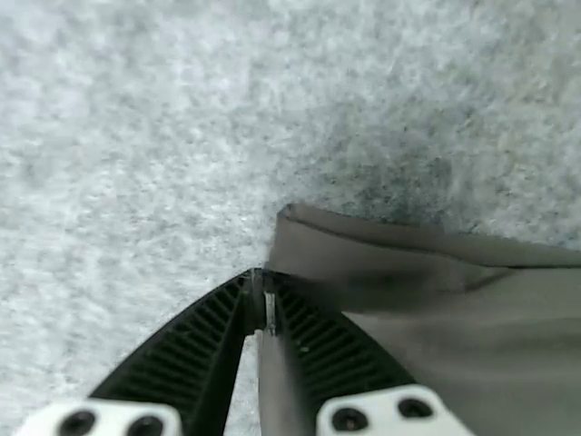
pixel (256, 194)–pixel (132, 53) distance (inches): 2
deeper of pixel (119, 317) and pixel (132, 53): pixel (119, 317)
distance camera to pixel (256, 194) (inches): 5
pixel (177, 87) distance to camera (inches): 4
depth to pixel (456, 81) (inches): 4
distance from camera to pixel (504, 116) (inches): 4
